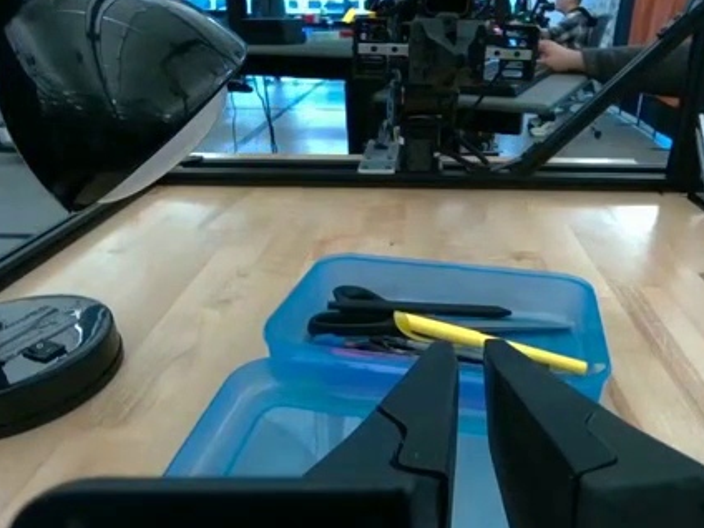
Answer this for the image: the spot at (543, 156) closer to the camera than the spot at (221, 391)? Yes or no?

No.

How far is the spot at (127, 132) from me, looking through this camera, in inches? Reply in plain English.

Roughly 10.7 inches from the viewpoint.

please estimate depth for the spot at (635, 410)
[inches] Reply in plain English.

Somewhere near 13.0 inches.

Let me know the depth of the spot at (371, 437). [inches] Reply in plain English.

Looks like 2.6 inches.

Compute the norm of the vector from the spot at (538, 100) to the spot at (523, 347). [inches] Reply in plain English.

Roughly 30.6 inches.

